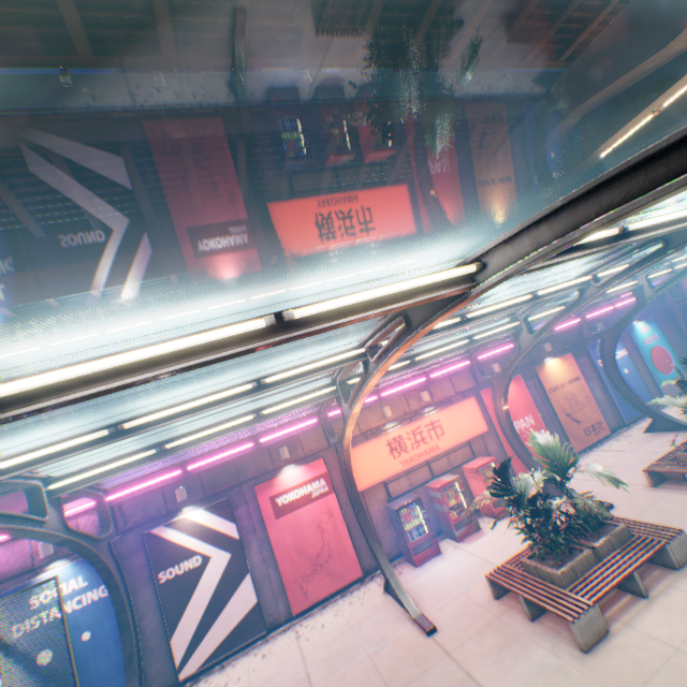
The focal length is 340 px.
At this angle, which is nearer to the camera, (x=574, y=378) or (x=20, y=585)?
(x=20, y=585)

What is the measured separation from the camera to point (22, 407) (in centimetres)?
251

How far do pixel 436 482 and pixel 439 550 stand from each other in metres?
2.28

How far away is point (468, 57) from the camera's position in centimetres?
1178

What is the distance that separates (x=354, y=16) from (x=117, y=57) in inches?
242

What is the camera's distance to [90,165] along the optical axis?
1057 cm

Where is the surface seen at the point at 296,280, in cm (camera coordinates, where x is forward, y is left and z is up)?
(2020, 275, 369)

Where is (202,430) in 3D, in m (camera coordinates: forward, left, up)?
(8.65, 3.55, -2.20)

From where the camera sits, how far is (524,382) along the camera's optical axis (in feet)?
54.7

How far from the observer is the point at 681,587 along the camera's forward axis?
23.8 feet

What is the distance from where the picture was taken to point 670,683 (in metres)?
5.59

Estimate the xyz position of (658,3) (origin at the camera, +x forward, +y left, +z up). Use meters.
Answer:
(10.87, -9.97, 10.75)

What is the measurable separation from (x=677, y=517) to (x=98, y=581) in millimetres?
16679

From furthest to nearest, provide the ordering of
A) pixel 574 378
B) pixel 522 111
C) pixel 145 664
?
pixel 574 378, pixel 522 111, pixel 145 664

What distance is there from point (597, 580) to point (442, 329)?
6.36 m

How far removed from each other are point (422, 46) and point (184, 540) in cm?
1762

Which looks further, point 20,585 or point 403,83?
point 403,83

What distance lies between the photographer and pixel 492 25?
36.4ft

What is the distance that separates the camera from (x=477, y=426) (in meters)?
15.0

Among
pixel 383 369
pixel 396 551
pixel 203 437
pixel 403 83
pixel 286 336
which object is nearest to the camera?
pixel 286 336

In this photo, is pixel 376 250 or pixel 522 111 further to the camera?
pixel 376 250

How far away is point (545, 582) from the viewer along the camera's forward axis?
26.1 ft

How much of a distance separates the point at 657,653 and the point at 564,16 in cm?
1705
